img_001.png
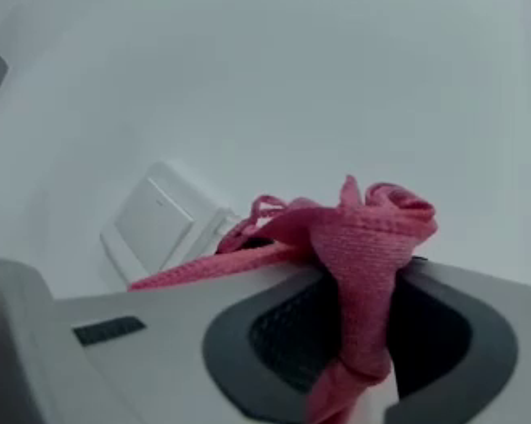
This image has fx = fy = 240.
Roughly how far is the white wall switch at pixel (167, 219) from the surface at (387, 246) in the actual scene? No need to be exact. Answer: I get 6 inches.
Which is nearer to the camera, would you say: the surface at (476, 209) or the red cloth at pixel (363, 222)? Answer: It looks like the red cloth at pixel (363, 222) is nearer.
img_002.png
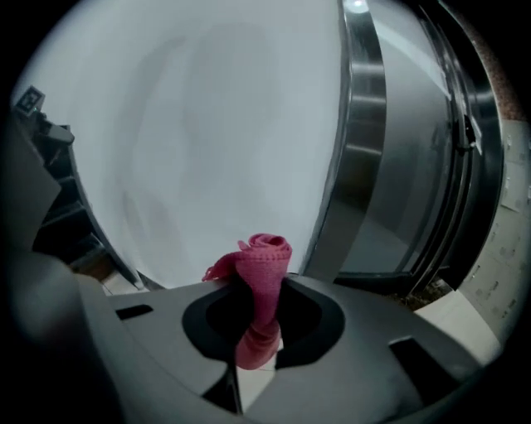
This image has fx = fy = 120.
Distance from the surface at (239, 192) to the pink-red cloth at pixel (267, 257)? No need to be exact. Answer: I get 7 inches.
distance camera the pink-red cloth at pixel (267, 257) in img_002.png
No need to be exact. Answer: Roughly 3 inches.
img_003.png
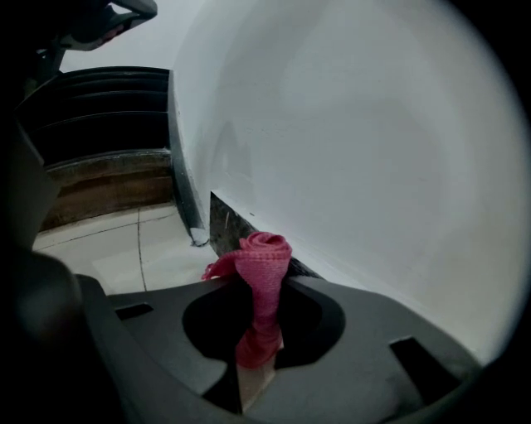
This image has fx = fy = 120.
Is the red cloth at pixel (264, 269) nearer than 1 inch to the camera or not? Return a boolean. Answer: false
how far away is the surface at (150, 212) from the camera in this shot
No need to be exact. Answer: Depth: 11 inches.
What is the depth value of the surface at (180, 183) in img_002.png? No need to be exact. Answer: Roughly 10 inches from the viewpoint.
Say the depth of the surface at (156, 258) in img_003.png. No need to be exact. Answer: The surface at (156, 258) in img_003.png sits about 7 inches away.
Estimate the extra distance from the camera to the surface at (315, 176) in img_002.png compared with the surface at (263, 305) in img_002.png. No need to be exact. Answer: Close to 6 inches.
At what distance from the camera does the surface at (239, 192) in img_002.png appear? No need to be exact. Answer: It's about 9 inches away.
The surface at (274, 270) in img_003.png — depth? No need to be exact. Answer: Maybe 3 inches.
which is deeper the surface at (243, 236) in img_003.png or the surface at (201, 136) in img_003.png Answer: The surface at (201, 136) in img_003.png is more distant.
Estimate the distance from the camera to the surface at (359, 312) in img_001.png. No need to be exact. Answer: Maybe 3 inches.
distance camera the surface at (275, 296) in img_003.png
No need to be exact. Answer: The depth is 3 inches.
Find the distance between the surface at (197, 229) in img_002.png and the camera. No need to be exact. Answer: 11 inches or so.
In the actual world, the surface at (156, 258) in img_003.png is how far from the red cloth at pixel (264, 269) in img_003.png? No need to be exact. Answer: Best guess: 9 inches.
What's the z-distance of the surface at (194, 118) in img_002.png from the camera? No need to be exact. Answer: It's about 8 inches away.
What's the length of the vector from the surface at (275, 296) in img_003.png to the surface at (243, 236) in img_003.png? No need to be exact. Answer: I'd say 3 inches.
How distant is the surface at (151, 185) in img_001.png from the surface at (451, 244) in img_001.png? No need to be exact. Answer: Around 8 inches.
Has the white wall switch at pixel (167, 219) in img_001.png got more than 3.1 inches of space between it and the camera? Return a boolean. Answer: true
